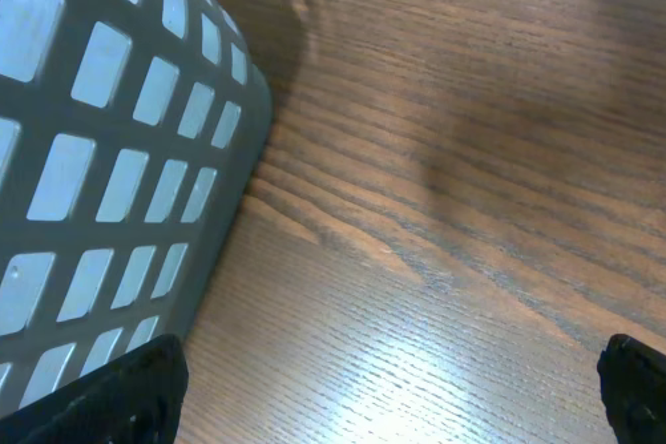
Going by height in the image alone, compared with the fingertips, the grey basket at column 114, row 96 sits higher.
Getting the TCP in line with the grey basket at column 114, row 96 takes 0.081 m left and 0.046 m up.
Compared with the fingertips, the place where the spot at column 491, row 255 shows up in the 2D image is higher.
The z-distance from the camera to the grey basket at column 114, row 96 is 0.128 m.
